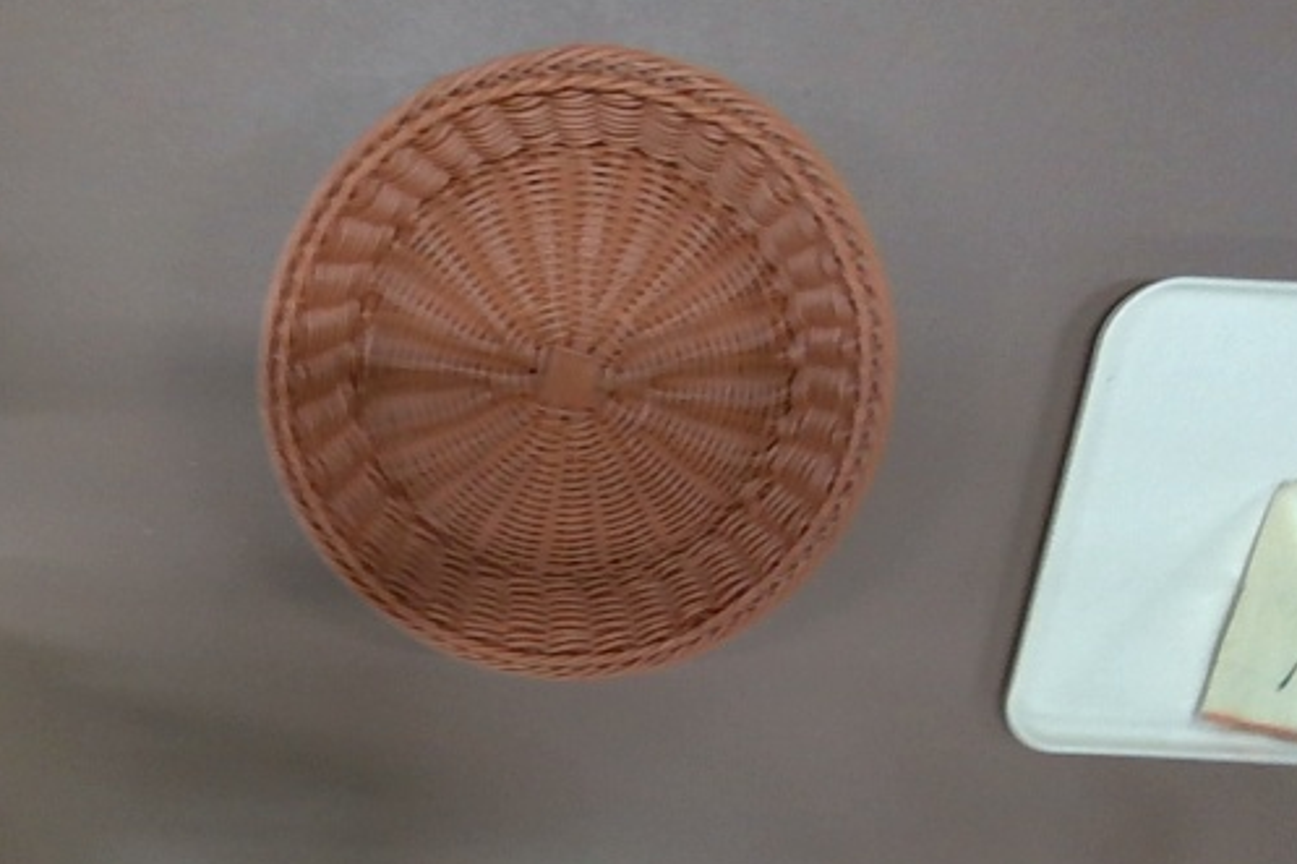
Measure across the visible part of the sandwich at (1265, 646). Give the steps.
Physical size ≈ 12.0 cm
Opposite edges: (1265, 507), (1265, 732)
Size in pixels = 732 − 507 = 225 px
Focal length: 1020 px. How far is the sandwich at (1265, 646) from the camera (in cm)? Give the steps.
Distance = focal length × physical size / size in pixels = 1020 × 12.0 / 225 = 54.4 cm
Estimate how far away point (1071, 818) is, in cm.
61.2
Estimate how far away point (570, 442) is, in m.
0.525
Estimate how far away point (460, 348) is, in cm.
51.0
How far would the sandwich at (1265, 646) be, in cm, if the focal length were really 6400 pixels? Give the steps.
Distance = focal length × physical size / size in pixels = 6400 × 12.0 / 225 = 341.3 cm
